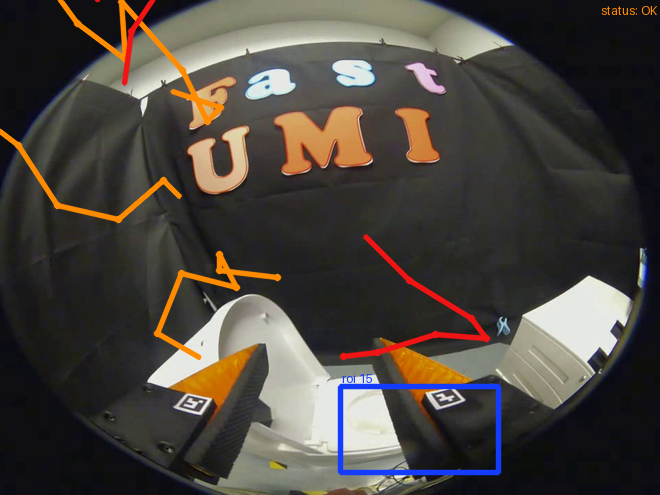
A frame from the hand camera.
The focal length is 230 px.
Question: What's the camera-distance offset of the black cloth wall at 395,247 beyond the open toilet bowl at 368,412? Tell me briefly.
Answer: It's 0.507 metres farther away.

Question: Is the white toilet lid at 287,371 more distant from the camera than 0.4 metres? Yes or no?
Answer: Yes.

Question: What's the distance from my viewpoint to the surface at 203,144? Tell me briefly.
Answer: Close to 0.842 metres.

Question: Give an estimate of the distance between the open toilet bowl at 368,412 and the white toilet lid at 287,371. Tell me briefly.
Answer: roughly 0.286 metres

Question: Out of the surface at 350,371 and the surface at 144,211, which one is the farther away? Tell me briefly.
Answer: The surface at 350,371 is more distant.

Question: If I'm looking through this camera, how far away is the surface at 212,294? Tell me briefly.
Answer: That's 1.031 metres.

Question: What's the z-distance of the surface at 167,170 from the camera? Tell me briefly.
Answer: The surface at 167,170 sits about 0.842 metres away.

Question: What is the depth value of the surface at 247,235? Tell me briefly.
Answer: The surface at 247,235 sits about 0.965 metres away.

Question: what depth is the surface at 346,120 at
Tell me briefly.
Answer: 0.850 metres from the camera.

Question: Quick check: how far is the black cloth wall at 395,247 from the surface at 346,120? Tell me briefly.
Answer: My estimate is 0.692 metres.

